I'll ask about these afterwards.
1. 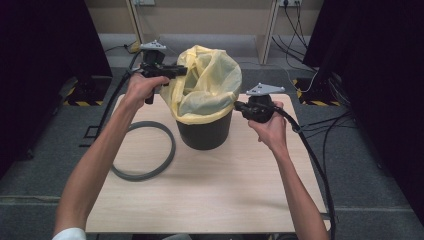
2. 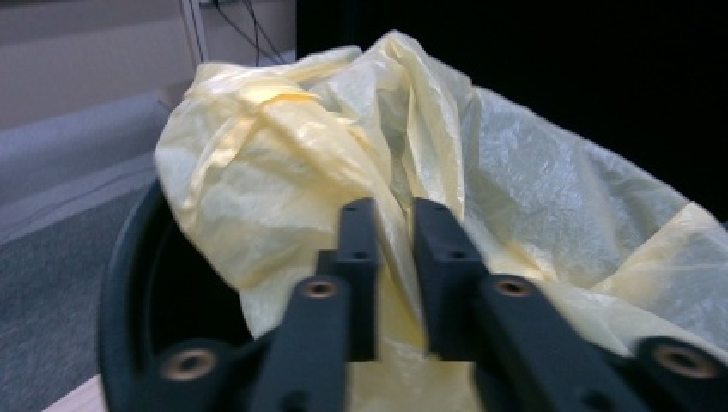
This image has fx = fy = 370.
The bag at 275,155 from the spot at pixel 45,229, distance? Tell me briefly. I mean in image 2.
Around 1547 millimeters.
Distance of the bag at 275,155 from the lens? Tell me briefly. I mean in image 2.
Estimated at 136 millimeters.
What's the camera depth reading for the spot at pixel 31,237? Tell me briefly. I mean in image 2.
Maybe 1230 millimeters.
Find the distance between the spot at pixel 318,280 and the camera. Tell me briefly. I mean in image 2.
75 millimeters or so.
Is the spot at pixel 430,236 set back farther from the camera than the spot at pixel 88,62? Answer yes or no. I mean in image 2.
No.
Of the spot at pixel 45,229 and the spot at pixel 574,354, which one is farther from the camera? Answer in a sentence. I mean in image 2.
The farther one is the spot at pixel 45,229.
